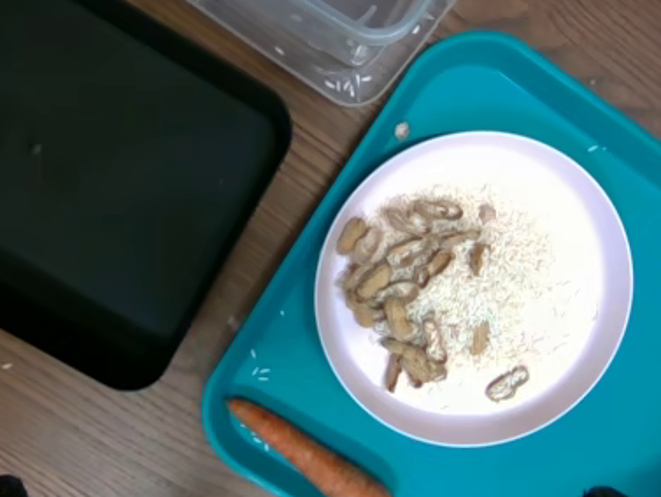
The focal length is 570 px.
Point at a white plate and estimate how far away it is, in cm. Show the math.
Pixel: (469, 155)
Edges: (316, 288), (632, 288)
Size in the image = 632 − 316 = 316 px
True size ≈ 18.8 cm
Depth = focal length × true size / size in the image = 570 × 18.8 / 316 = 33.9 cm
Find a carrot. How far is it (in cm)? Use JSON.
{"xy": [348, 487], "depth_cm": 35.0}
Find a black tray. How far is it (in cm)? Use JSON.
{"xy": [41, 150], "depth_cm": 33.5}
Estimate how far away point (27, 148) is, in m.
0.33
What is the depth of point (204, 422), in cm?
35.3
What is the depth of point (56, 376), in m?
0.36
